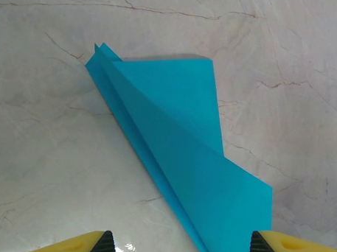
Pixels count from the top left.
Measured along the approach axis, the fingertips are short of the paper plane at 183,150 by 7 cm.
